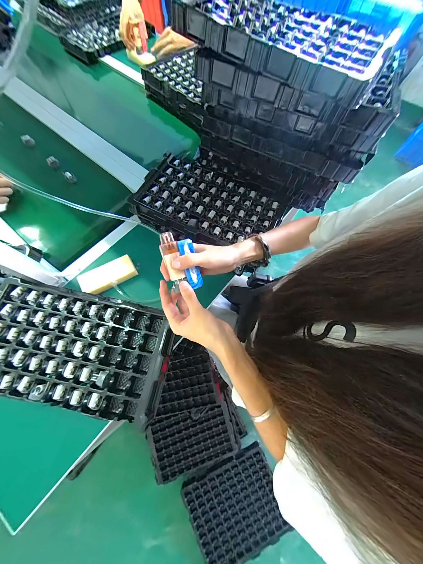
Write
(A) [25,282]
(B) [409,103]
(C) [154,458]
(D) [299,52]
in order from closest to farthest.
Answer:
(D) [299,52] < (A) [25,282] < (C) [154,458] < (B) [409,103]

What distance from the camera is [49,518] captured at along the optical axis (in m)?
0.845

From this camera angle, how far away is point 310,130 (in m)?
0.355

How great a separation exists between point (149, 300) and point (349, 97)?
506 millimetres

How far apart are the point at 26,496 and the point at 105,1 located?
5.816ft

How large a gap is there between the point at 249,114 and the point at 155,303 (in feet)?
1.421

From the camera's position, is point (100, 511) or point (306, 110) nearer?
point (306, 110)

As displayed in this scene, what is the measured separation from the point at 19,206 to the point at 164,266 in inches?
21.38

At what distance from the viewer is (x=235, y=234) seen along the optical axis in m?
0.442

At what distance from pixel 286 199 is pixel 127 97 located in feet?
2.828

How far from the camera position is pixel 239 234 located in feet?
1.457

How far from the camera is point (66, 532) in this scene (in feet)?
2.779

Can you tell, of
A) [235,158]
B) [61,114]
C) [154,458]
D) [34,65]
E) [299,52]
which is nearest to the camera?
[299,52]

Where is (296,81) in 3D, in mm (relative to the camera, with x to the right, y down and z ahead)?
(134, -315, 296)

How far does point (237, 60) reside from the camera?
31.8cm

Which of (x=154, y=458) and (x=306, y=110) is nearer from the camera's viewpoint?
(x=306, y=110)

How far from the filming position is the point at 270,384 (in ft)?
0.963

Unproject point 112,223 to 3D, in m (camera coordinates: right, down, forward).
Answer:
(-0.301, -0.177, 0.571)

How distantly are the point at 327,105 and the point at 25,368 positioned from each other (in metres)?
0.692

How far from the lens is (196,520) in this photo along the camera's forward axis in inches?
32.30

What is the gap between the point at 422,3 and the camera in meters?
1.186

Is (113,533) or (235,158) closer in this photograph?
(235,158)

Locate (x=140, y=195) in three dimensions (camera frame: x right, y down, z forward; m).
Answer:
(-0.177, -0.216, 0.469)
